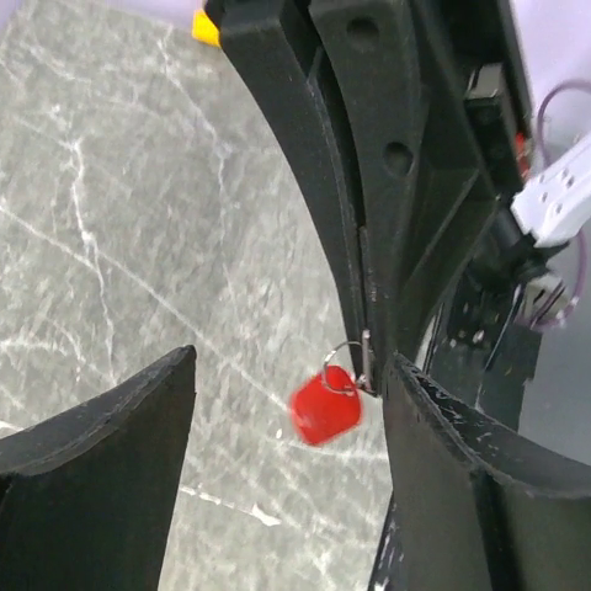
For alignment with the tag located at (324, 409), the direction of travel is right.
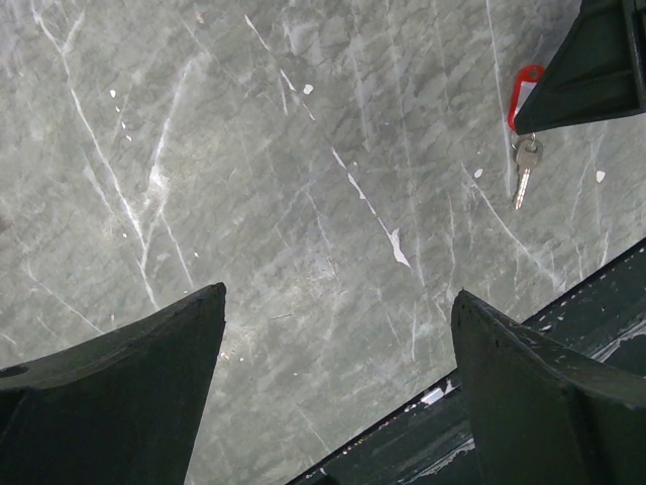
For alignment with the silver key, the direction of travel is right.
